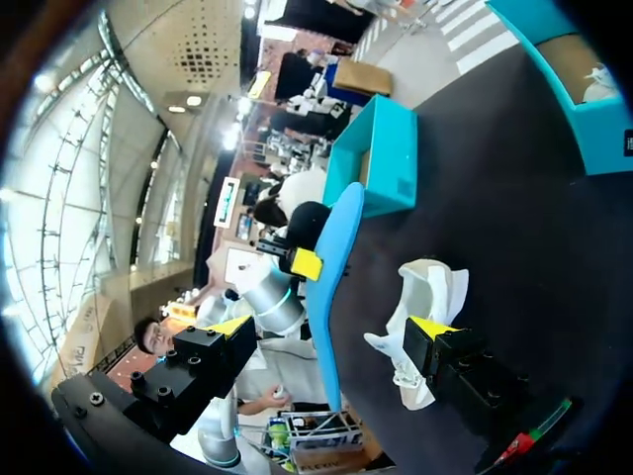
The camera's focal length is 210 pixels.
Question: How far from the camera would you say the surface at (159,237) is?
Answer: around 15.7 feet

Question: How much larger is the depth of the surface at (377,73) than that of the surface at (403,145)?
Answer: around 5.6 feet

Question: Find the depth of the surface at (377,264).
Answer: around 2.0 feet

Question: Can you see whether the surface at (311,126) or the surface at (364,343) is farther from the camera?
Answer: the surface at (311,126)

Question: Tell me the distance from the viewpoint to the surface at (213,180).
Answer: around 18.9 feet

Question: Please give distance of the surface at (311,126) from the surface at (213,180).
Answer: around 14.9 feet

Question: So how far is the surface at (159,237) from the surface at (403,145)?
Answer: around 22.6 feet

